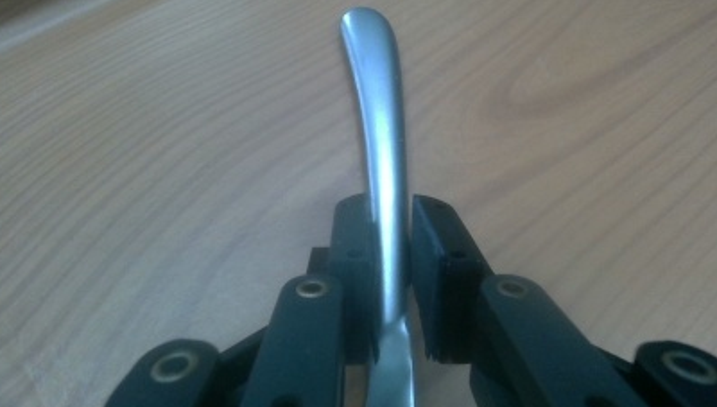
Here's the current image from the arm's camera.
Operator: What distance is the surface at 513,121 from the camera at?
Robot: approximately 135 millimetres
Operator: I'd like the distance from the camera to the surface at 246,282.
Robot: approximately 107 millimetres
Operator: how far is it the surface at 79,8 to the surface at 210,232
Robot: approximately 89 millimetres
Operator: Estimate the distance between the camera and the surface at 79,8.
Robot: approximately 125 millimetres
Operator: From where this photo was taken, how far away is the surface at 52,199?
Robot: approximately 106 millimetres
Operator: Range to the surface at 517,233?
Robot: approximately 122 millimetres
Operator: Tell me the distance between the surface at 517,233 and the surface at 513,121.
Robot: approximately 40 millimetres
